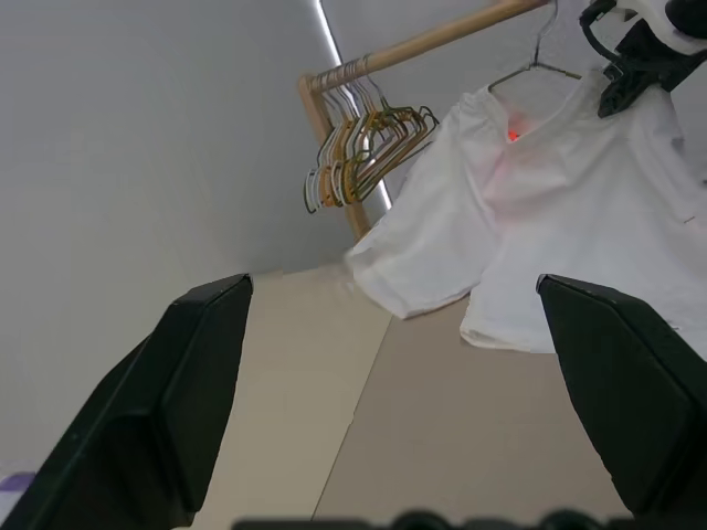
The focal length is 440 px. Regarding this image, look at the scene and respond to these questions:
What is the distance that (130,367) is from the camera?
6.5cm

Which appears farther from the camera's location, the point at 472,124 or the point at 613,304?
the point at 472,124

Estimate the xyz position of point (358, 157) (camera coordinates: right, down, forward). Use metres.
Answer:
(0.008, -0.174, 0.682)

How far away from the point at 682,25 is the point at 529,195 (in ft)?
0.665

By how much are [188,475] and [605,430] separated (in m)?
0.073

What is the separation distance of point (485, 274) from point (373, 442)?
245 millimetres

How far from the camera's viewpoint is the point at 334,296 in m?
0.672

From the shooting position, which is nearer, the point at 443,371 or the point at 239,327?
the point at 239,327

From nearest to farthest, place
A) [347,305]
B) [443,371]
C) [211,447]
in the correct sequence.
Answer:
[211,447] < [443,371] < [347,305]

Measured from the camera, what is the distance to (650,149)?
0.413 m

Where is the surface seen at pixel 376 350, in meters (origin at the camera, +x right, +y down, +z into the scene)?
(0.026, 0.095, 0.504)

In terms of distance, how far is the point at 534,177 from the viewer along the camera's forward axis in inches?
19.38

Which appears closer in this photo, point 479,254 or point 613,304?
point 613,304

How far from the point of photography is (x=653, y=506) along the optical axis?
6.7 centimetres

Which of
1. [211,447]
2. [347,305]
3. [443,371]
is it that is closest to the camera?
[211,447]

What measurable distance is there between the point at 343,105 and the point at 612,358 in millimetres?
712

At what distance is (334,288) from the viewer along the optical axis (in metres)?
0.699

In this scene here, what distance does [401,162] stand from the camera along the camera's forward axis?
2.431 ft

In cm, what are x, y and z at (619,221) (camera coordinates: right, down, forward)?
(27.1, -4.8, 44.0)

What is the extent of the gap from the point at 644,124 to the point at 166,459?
0.496 metres

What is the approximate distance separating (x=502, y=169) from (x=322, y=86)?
35.1 centimetres

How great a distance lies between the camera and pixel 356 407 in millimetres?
422

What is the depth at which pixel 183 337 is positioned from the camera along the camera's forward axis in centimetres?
6.9
